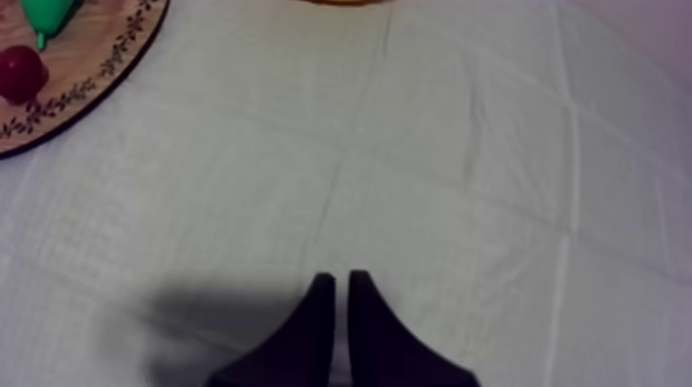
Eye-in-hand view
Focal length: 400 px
Operator: i need the depth for the surface at x=320, y=112
Robot: approximately 31.4 centimetres
Operator: Judge whether the surface at x=508, y=18 lies more than 70 centimetres away from the camera.
Robot: no
Operator: Estimate how far the surface at x=278, y=146 lies from the surface at x=169, y=355 in the physical scene.
Robot: approximately 17.0 centimetres
